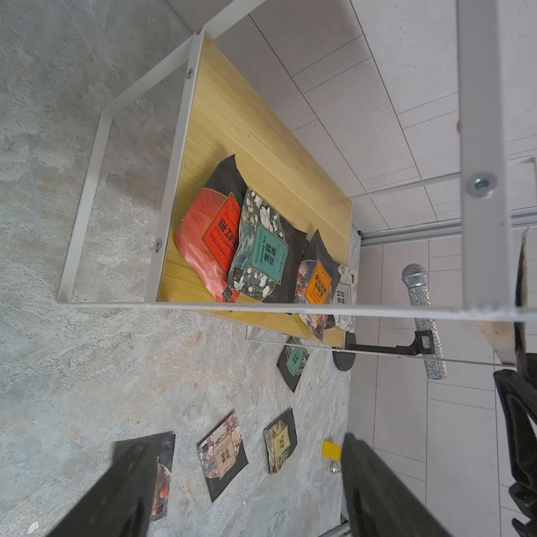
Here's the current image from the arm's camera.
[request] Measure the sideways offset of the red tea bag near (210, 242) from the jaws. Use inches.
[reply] Left: 1.2 in
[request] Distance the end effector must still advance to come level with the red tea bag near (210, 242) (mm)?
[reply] 144 mm
